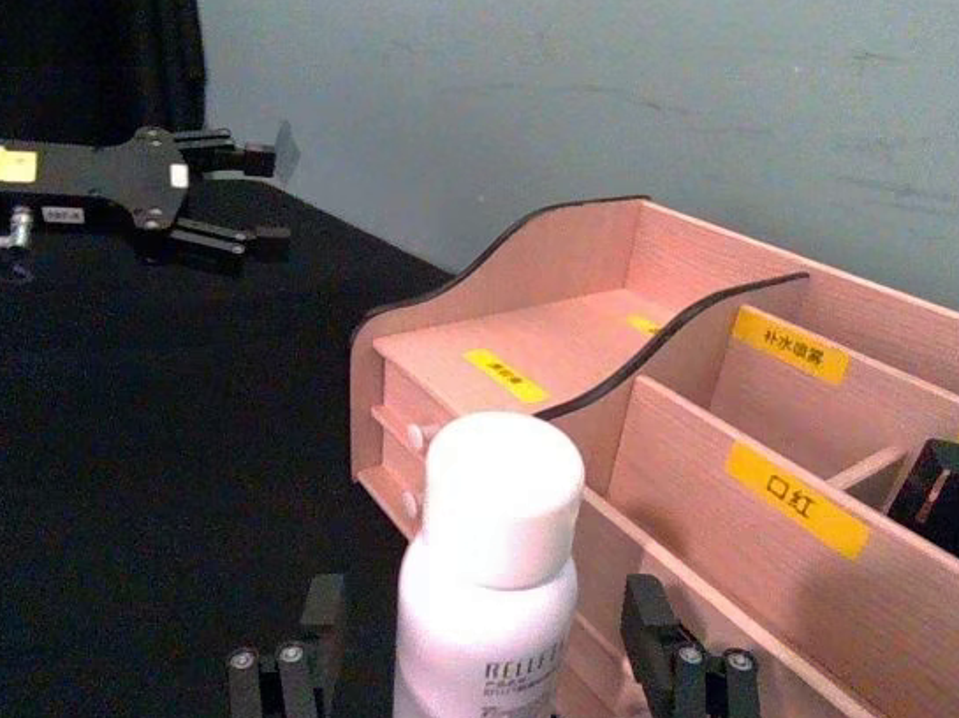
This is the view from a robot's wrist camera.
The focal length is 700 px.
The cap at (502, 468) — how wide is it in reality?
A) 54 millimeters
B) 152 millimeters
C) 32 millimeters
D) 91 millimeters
C) 32 millimeters
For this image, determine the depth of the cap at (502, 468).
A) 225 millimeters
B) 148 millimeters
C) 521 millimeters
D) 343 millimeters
B) 148 millimeters
